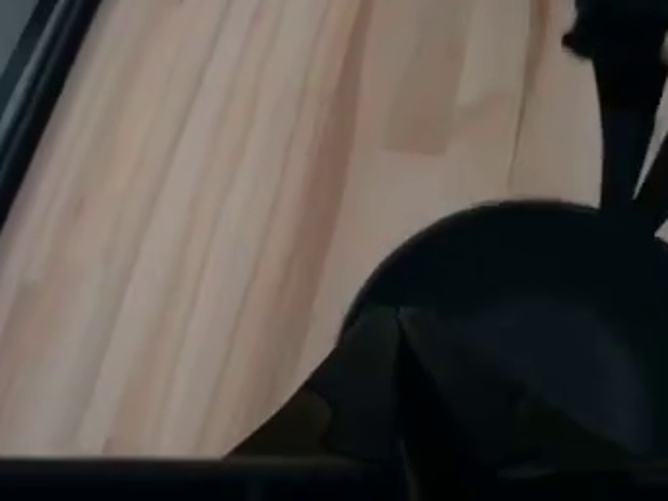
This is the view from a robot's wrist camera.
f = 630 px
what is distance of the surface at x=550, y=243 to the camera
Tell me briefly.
The surface at x=550, y=243 appears at a camera distance of 26.6 cm.
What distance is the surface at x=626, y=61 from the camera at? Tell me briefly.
Along the camera's viewing axis, the surface at x=626, y=61 is 17.6 cm out.
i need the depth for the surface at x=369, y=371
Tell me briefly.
The estimated depth of the surface at x=369, y=371 from the camera is 7.9 cm.
